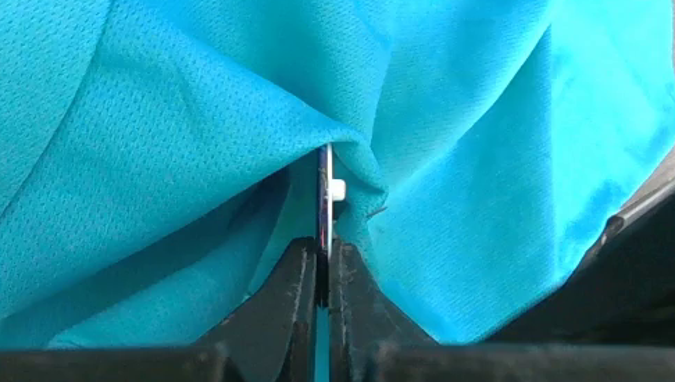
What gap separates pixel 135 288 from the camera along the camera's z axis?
0.509ft

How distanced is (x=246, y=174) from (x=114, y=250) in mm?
36

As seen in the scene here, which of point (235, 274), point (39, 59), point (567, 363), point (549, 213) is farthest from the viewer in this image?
point (549, 213)

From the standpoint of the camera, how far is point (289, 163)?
146 mm

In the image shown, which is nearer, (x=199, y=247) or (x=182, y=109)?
(x=182, y=109)

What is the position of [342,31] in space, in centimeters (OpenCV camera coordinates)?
(0.1, -4.4, 16.6)

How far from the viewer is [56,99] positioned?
0.128 meters

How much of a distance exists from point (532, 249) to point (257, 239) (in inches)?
6.27

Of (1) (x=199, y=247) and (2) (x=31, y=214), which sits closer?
(2) (x=31, y=214)

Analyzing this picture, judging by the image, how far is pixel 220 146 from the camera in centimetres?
13.9

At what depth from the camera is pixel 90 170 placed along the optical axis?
0.135 metres

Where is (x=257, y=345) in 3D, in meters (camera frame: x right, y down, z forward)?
(-0.011, 0.021, 0.083)

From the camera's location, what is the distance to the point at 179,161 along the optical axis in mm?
139

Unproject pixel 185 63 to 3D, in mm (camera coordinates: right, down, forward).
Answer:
(-35, -29, 137)

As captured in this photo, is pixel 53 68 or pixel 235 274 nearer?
pixel 53 68

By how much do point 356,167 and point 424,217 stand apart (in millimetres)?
104

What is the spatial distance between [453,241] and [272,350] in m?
0.191

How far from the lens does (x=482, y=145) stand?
272 millimetres

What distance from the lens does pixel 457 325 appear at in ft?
0.838

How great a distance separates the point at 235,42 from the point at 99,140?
0.050 metres

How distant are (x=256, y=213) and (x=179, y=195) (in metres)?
0.026

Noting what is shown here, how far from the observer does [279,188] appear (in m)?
0.161

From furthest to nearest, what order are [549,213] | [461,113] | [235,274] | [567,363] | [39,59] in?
[549,213] → [461,113] → [235,274] → [39,59] → [567,363]
